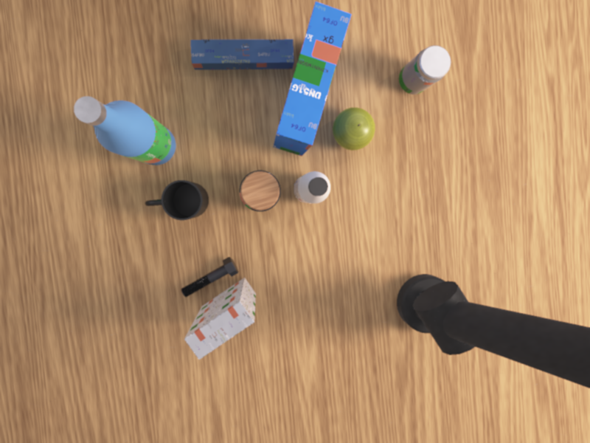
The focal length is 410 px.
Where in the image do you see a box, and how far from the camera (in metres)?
[222, 318], 0.603 metres

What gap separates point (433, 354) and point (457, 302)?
21.3 cm

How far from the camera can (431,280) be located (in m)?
0.788

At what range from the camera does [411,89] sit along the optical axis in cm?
77.0

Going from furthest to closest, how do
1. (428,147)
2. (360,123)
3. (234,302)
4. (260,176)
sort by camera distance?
(428,147) → (360,123) → (260,176) → (234,302)

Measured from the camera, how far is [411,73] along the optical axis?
0.727 m

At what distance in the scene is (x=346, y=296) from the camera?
811mm

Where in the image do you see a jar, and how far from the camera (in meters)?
(259, 190), 0.675 meters

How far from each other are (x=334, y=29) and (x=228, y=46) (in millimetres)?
210

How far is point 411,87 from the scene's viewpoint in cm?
76.1

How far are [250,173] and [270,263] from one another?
0.203m

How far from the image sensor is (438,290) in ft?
2.354

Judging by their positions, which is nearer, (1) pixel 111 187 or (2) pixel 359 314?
(1) pixel 111 187

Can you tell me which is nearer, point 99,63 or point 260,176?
point 260,176

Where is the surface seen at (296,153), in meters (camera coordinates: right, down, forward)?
(0.003, -0.129, 0.766)

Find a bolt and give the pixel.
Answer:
(211, 277)

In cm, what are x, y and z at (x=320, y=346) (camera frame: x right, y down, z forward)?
(5.1, 25.0, 81.2)

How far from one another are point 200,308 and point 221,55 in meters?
0.466

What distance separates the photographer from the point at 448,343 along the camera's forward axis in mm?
685

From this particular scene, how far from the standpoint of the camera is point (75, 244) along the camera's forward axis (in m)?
0.761
